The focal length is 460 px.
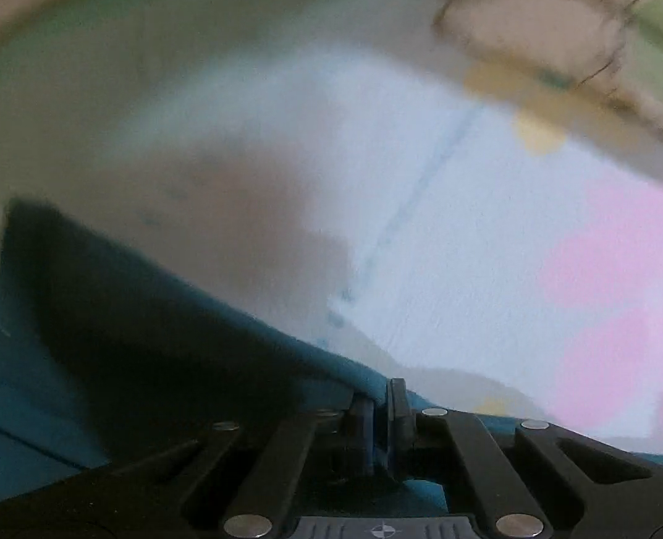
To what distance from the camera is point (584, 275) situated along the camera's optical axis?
0.326 m

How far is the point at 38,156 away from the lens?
0.344 m

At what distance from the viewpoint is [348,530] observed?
5.9cm

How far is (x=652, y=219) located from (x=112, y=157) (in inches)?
20.33

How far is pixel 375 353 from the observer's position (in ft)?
0.896

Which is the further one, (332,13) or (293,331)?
(332,13)

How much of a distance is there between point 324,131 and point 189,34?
0.244 m

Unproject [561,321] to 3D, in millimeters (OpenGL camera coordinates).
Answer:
(165, -37, -298)

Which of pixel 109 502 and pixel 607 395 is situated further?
pixel 607 395

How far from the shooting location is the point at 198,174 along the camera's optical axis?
0.350 metres

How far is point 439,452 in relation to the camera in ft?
0.300

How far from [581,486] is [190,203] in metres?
0.319

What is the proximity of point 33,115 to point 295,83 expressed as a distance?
277 mm

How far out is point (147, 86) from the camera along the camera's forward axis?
412 mm

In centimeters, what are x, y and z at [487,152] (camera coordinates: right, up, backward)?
(14.5, 11.2, -40.3)

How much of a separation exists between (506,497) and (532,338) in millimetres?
252

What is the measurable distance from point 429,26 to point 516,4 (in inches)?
5.17

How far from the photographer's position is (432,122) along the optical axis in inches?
16.61

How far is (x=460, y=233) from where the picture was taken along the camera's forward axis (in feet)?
1.111

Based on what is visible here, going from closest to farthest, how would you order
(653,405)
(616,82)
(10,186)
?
1. (653,405)
2. (10,186)
3. (616,82)

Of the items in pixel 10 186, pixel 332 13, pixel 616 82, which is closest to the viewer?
pixel 10 186

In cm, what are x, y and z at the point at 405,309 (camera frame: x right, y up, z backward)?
(4.8, -2.6, -29.3)

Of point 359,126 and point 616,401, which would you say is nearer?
point 616,401
